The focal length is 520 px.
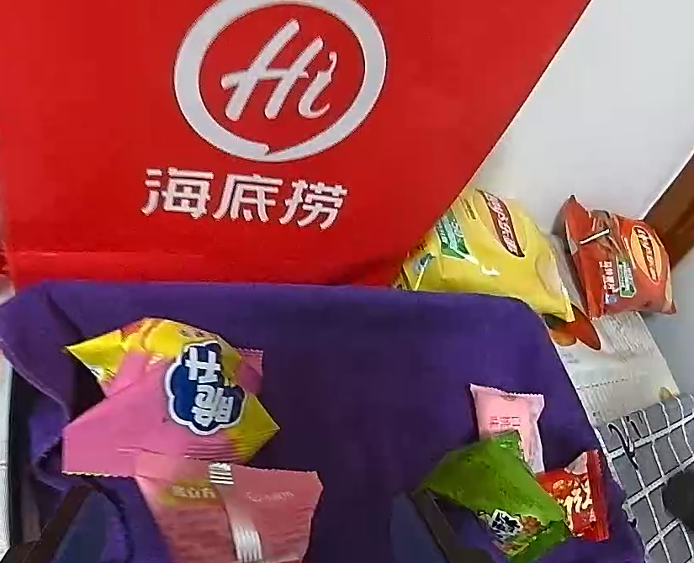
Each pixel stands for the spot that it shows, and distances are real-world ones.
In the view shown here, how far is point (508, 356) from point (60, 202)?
0.29 metres

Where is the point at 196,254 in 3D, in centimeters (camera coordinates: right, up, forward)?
(-7.4, 1.5, 25.0)

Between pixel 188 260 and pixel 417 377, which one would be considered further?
pixel 417 377

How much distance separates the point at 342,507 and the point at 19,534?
15.3 cm

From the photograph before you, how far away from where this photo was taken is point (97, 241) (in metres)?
0.22

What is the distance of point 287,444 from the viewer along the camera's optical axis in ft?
0.82

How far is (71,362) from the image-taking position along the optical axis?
207mm

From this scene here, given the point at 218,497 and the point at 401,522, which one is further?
the point at 218,497

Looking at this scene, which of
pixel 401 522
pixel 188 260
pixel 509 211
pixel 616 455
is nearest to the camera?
pixel 401 522

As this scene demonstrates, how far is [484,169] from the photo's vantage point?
0.44 metres

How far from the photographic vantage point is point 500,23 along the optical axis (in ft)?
0.63

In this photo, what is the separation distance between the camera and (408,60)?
7.82 inches

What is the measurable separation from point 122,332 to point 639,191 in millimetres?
591

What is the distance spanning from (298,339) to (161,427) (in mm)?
129

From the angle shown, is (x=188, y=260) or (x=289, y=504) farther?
(x=188, y=260)

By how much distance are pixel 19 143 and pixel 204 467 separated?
0.15 m

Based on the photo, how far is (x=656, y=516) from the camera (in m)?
0.33

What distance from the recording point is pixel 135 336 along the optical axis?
19.6 cm

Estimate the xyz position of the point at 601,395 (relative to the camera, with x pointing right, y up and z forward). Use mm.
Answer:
(220, -86, 395)

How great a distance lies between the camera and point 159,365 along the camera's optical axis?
17.6 cm

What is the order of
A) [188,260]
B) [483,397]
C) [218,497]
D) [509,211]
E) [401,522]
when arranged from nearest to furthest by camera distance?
[401,522] → [218,497] → [188,260] → [483,397] → [509,211]

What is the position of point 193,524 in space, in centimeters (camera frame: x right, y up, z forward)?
(-5.0, -8.2, 15.4)

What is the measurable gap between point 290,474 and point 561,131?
0.39m
